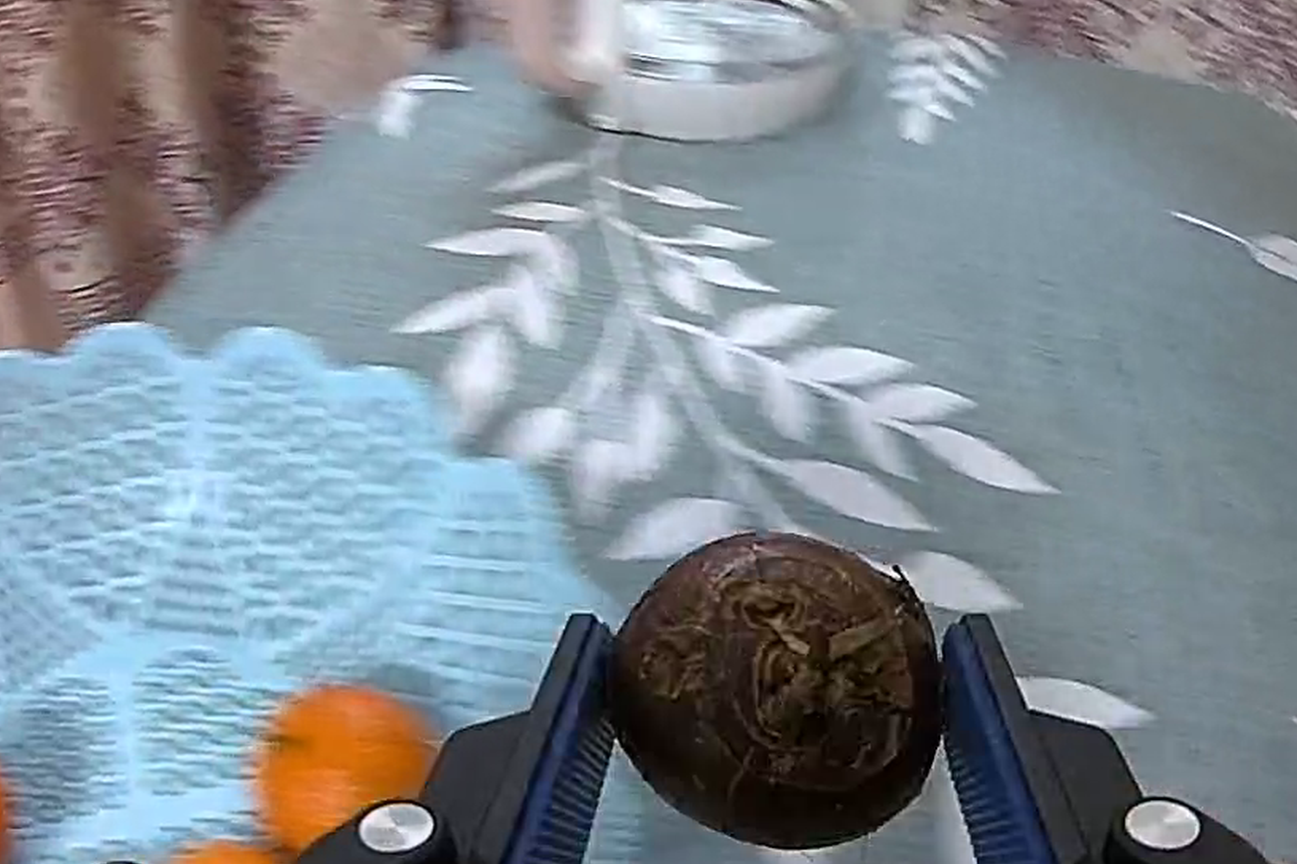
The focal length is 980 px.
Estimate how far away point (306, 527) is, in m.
0.218
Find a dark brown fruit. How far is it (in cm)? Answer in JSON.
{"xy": [777, 673], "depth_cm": 10.6}
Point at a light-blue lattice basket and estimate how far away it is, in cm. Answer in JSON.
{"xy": [123, 544], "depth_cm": 20.8}
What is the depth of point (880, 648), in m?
0.110
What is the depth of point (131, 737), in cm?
18.1
